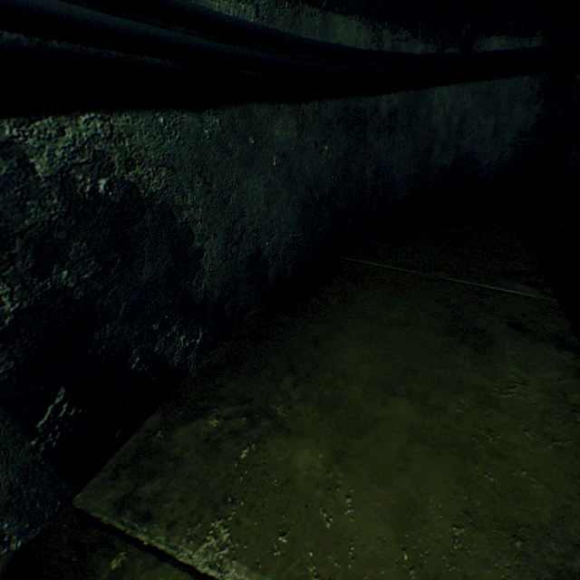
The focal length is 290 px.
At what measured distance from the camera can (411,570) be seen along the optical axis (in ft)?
1.93

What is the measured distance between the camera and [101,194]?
77 cm

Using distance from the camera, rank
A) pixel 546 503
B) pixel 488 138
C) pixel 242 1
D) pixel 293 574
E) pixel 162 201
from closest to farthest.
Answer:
pixel 293 574 → pixel 546 503 → pixel 162 201 → pixel 242 1 → pixel 488 138

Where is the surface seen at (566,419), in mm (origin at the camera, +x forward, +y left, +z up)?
(818, -781, -364)

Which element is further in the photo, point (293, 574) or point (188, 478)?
point (188, 478)

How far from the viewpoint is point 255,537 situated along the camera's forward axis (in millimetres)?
667

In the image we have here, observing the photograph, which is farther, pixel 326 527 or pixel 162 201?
pixel 162 201

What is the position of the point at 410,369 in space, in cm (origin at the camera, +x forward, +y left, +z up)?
(104, -44, -29)

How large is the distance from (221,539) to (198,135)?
48.3 inches

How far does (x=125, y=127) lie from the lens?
0.81 m

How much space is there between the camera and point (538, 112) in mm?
3088

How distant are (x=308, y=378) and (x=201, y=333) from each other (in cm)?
48

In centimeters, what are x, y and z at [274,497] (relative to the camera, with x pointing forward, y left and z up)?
(73, 4, -53)

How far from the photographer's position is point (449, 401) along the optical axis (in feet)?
2.99

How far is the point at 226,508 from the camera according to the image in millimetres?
726

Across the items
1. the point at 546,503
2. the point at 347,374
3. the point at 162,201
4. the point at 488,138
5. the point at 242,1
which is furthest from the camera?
the point at 488,138

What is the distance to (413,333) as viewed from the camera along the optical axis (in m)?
1.21

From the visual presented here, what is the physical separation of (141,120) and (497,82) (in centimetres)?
352

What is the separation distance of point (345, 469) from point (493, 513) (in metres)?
0.33

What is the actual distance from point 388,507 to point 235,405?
54 cm

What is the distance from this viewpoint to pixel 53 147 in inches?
26.1

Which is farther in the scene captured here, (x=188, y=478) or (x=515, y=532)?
(x=188, y=478)

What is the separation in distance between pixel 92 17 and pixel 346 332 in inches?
47.9
